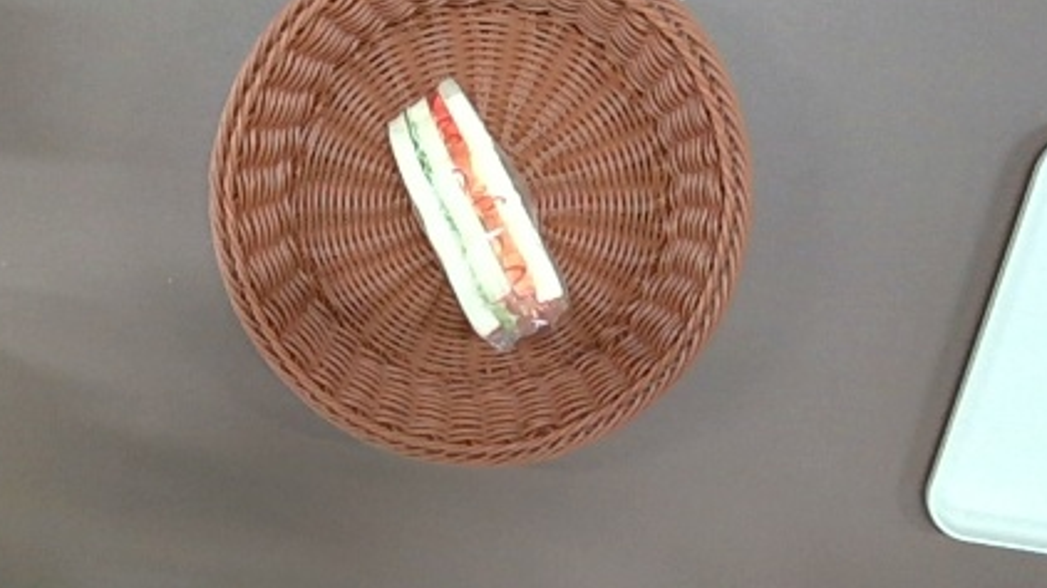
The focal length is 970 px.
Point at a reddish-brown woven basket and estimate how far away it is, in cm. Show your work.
Position in the image: (591, 73)
Edge pixels: (212, 192), (748, 192)
Span in the image = 748 - 212 = 536 px
Actual span ~ 29.0 cm
Distance from the camera = focal length * actual span / span in the image = 970 * 29.0 / 536 = 52.5 cm
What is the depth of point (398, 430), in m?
0.571
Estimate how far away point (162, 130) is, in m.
0.571
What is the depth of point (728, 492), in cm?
62.8
